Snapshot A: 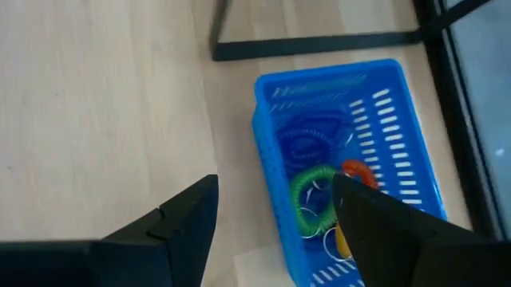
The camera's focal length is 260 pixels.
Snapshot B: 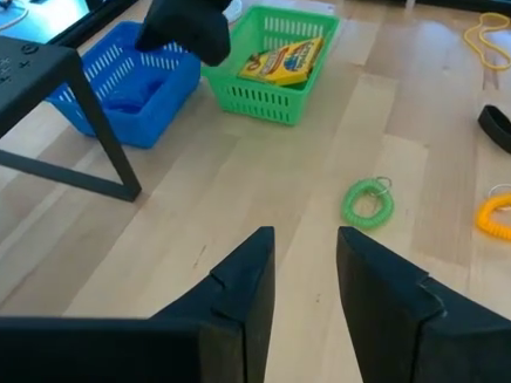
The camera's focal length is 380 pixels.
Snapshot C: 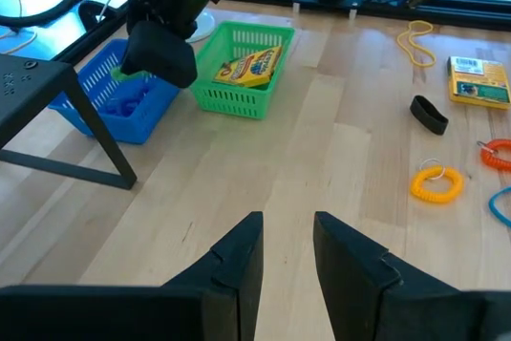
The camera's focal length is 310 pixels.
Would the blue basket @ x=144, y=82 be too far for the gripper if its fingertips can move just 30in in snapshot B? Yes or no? no
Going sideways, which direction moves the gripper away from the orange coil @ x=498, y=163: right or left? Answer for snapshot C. left
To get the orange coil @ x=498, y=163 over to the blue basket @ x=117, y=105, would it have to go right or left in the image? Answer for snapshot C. left
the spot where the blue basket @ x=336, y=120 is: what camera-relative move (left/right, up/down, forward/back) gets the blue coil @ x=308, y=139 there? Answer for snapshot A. right 1.0in, up 0.6in and forward 0.5in
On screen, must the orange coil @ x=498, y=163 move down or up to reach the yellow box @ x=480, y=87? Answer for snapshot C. up
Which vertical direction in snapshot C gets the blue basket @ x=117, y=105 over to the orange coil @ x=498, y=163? down
